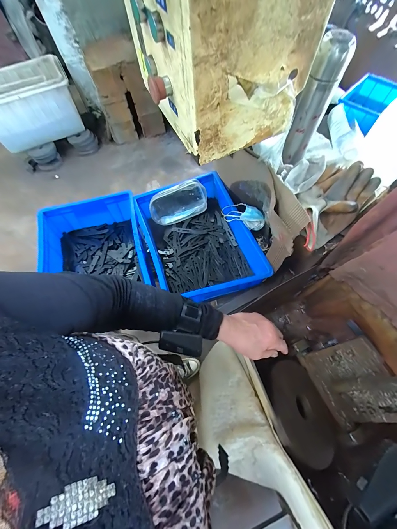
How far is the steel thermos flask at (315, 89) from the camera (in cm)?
45.8
